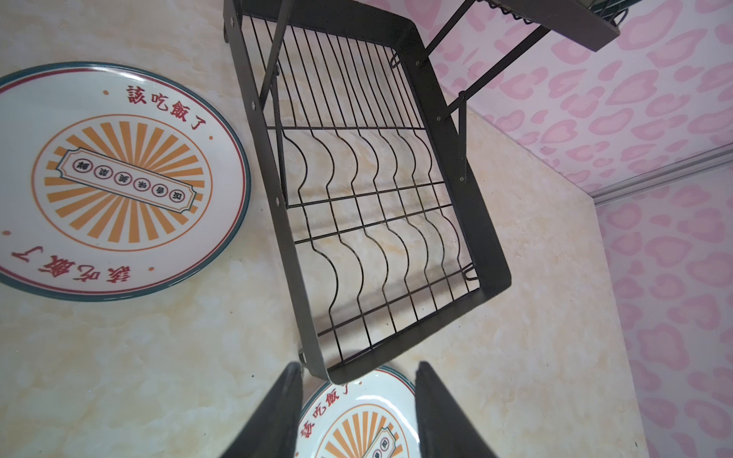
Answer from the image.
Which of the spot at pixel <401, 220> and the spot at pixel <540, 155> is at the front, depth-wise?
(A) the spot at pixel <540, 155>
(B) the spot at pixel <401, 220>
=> (B)
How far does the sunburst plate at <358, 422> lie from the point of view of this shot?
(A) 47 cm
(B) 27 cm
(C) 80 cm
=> (B)
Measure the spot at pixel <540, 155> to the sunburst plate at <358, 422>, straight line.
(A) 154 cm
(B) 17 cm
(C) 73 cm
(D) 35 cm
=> (C)
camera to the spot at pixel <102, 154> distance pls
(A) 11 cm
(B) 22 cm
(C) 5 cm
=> (B)
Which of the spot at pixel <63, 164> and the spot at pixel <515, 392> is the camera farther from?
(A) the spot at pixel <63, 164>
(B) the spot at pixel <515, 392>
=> (B)
